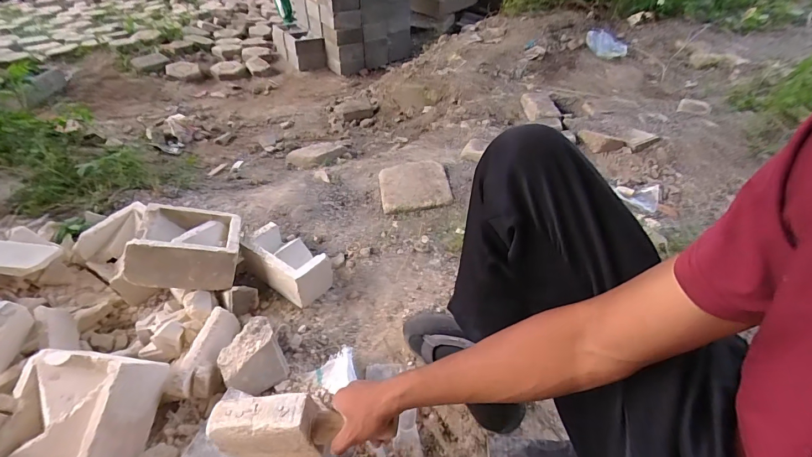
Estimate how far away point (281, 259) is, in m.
0.853
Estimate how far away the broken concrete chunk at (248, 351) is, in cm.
71.1
